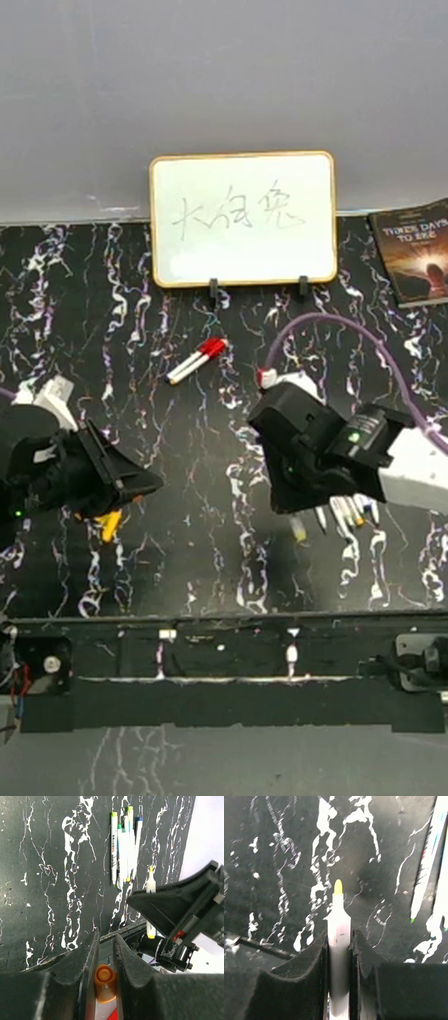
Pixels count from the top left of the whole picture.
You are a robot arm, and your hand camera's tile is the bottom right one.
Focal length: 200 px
Which is the more faraway one, the white pen at x=339, y=918 or the point at x=417, y=880? Return JSON.
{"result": "point at x=417, y=880"}
Which is the more faraway one, the point at x=438, y=809 or the point at x=331, y=881? Return JSON.
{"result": "point at x=331, y=881"}
Which is the more faraway one, the point at x=446, y=877 or the point at x=423, y=990? Return JSON.
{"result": "point at x=446, y=877"}
Which is the more faraway one, the point at x=404, y=946 or the point at x=386, y=857? Return JSON.
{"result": "point at x=404, y=946"}
Any idea how far the point at x=417, y=880 is from the white pen at x=339, y=918 (meters)? No need to be exact. Return JSON.
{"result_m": 0.12}
The point at x=438, y=809 from the point at x=446, y=877, distance (meters)? No need to be exact. Return JSON.
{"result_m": 0.06}
